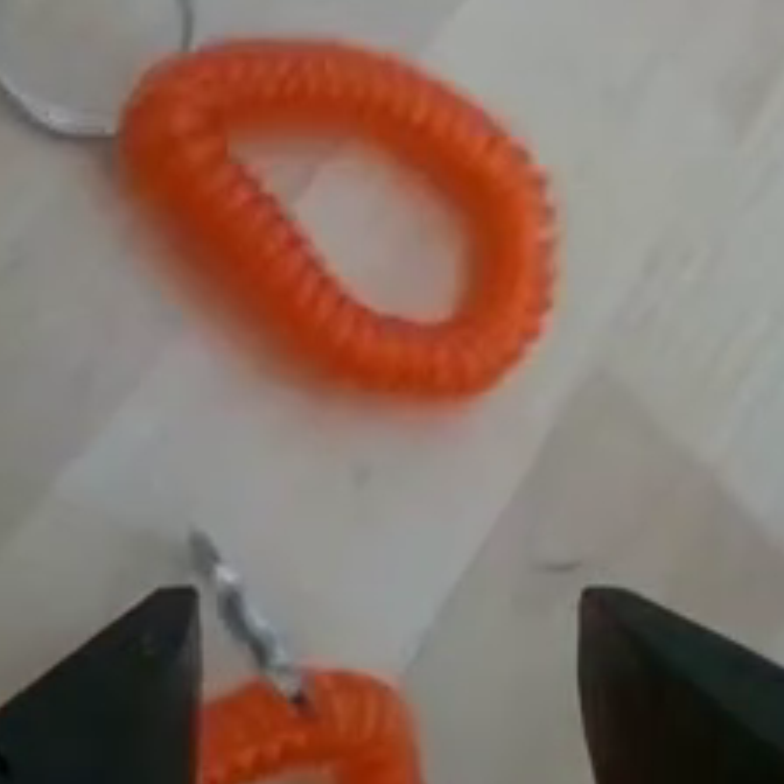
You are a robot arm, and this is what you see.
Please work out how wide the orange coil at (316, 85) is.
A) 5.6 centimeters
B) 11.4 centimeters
A
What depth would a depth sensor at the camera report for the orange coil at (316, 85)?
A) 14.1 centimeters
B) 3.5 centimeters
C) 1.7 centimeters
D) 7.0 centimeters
A
